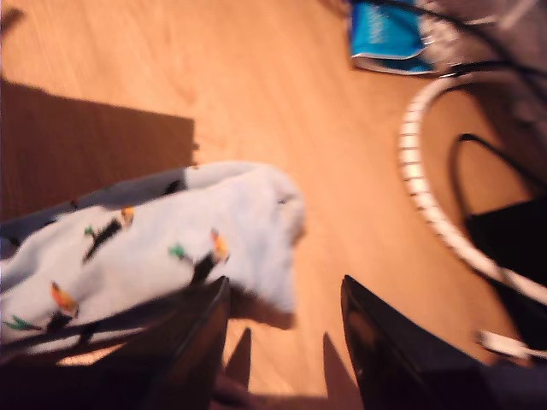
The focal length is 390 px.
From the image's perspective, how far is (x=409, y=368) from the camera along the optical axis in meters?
0.078

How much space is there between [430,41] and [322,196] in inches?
7.38

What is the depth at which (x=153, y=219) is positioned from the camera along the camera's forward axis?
16.5cm

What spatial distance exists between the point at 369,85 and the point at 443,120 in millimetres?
72

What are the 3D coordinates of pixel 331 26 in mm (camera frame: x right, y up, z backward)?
(45, 156, -335)

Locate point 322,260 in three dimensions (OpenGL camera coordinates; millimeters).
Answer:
(27, -33, -242)

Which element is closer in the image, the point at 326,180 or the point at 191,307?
the point at 191,307

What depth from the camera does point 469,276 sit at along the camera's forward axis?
275mm

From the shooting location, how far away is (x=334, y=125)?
29.1cm

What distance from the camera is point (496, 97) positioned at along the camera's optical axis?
37.1 cm

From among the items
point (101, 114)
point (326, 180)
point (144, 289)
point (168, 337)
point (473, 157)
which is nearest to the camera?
point (168, 337)

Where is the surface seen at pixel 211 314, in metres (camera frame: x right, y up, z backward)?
(-0.018, -0.029, -0.103)

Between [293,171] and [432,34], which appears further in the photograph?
[432,34]

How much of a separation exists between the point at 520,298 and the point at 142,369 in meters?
0.276

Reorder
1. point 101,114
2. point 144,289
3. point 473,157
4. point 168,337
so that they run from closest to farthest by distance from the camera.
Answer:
point 168,337 < point 144,289 < point 101,114 < point 473,157

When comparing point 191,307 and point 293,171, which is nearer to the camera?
point 191,307

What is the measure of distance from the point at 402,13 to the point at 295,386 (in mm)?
298

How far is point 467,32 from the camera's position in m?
0.352

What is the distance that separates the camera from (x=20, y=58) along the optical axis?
23.0 centimetres

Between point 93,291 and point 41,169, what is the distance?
3.69 inches

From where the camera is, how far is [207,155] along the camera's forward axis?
0.245m

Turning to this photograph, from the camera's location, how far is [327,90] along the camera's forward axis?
303mm

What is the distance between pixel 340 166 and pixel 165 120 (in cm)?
12.3
